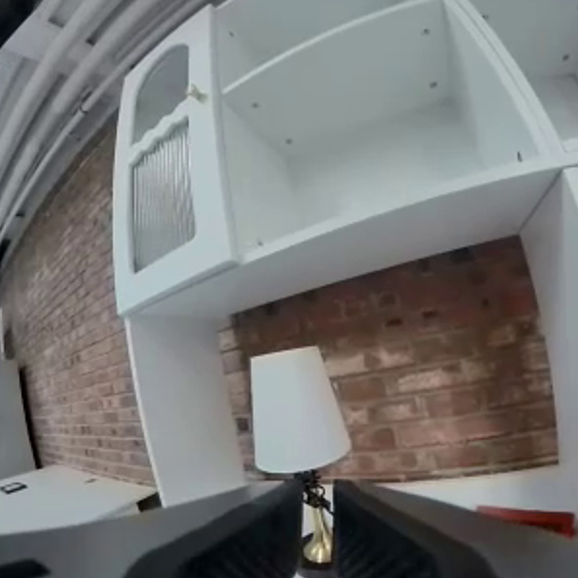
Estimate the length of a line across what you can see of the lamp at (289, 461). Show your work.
Real size: about 12.6 cm
Edges: (257, 463), (341, 458)
Size in the image = sqrt((341 - 257)^2 + (463 - 458)^2) = 84 px
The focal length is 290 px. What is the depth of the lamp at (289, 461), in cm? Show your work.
Distance = focal length * real size / size in the image = 290 * 12.6 / 84 = 43.5 cm
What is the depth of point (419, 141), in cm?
51.8
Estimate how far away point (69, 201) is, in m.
1.31
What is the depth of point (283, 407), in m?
0.42
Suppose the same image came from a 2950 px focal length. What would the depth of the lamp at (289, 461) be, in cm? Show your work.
Distance = focal length * real size / size in the image = 2950 * 12.6 / 84 = 442.5 cm
